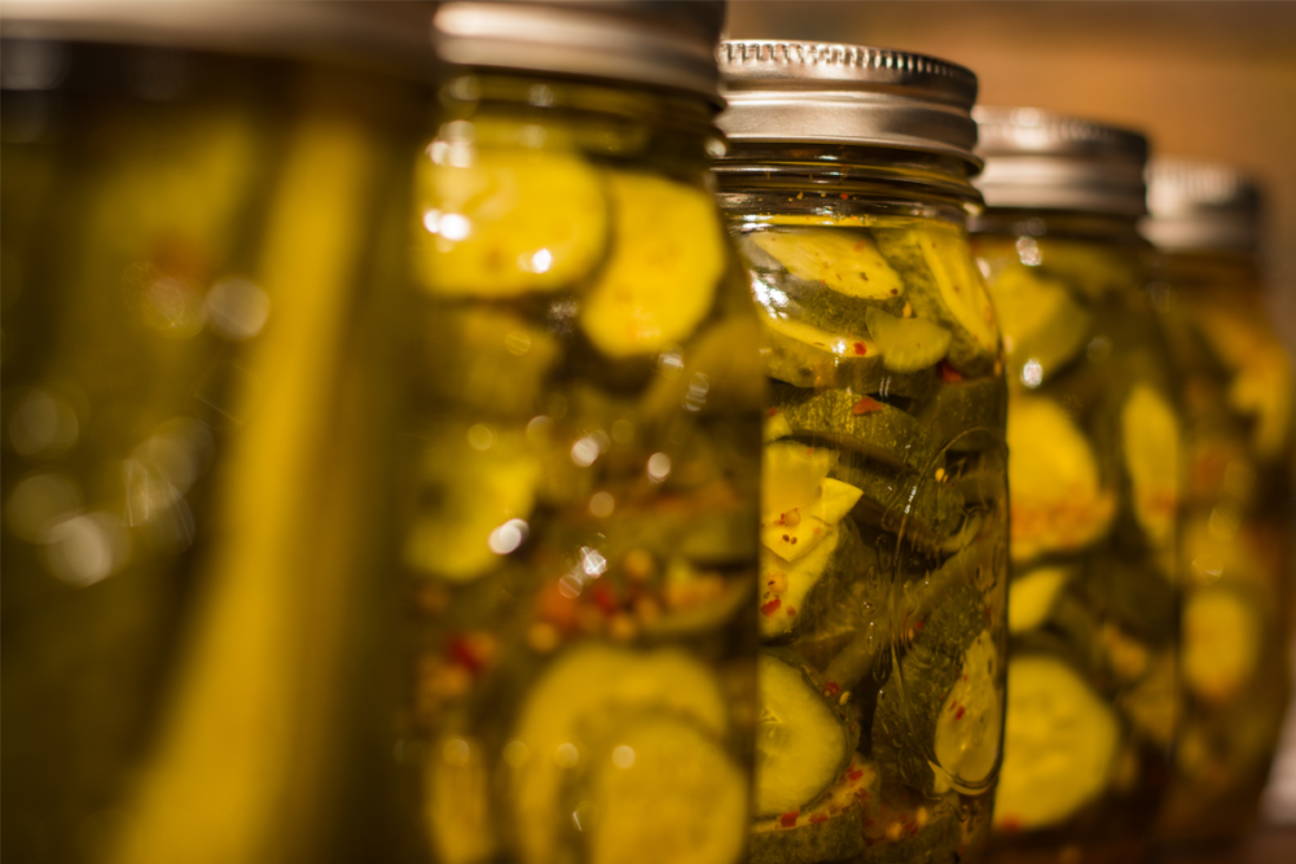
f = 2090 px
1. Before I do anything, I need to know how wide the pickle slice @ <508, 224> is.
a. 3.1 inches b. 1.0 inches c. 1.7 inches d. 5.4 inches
c
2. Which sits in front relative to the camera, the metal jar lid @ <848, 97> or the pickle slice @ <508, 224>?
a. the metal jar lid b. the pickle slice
b
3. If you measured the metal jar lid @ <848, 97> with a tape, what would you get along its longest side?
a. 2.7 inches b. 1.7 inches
a
